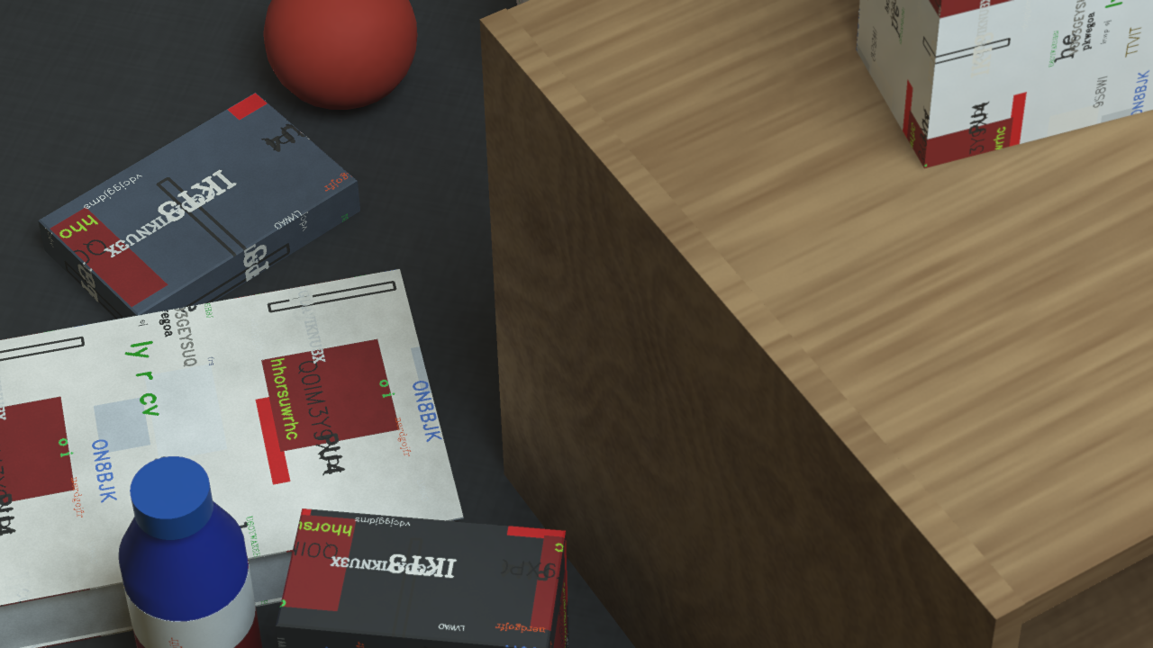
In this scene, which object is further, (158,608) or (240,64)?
(240,64)

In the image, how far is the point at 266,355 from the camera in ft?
4.28

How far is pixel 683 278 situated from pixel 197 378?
1.097 ft

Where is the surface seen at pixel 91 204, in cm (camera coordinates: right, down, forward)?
(-22.2, -5.5, 138.0)

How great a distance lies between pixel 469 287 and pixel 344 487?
6.01 inches

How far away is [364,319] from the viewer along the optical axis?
4.317ft

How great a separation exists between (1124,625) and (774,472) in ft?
0.87

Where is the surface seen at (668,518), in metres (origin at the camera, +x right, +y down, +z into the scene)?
(0.035, 0.074, 1.141)

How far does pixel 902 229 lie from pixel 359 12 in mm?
445

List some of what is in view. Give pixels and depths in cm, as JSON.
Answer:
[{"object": "box", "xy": [201, 213], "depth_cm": 137.5}]

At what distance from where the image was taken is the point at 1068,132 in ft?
3.47

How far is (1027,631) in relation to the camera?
123.0 cm

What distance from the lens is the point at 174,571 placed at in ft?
3.75

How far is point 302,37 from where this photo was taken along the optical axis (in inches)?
55.21

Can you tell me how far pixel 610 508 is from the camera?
1.20 m

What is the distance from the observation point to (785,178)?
1.04m

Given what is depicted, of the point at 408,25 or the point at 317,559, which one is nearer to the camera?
the point at 317,559

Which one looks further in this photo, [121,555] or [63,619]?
[63,619]
